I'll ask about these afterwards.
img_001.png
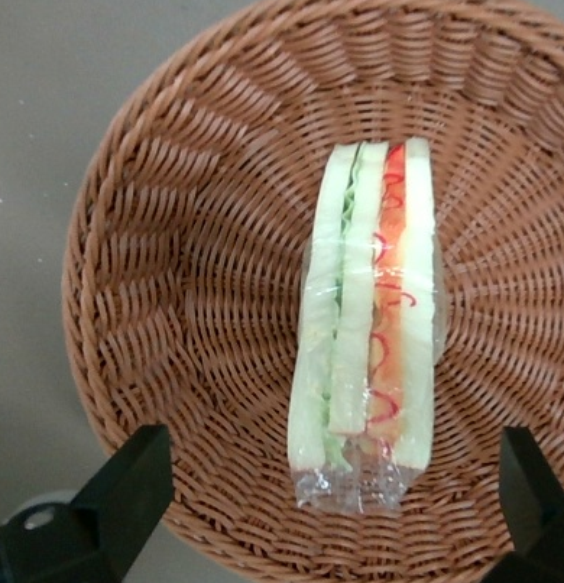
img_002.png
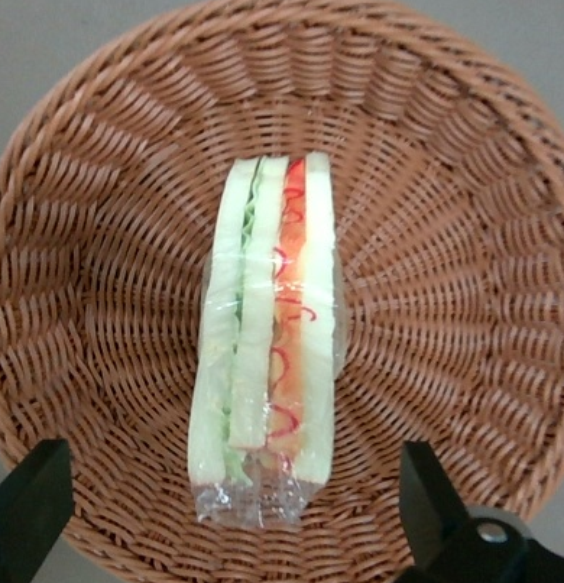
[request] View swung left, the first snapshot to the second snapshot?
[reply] No.
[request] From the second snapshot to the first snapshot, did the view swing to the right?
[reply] No.
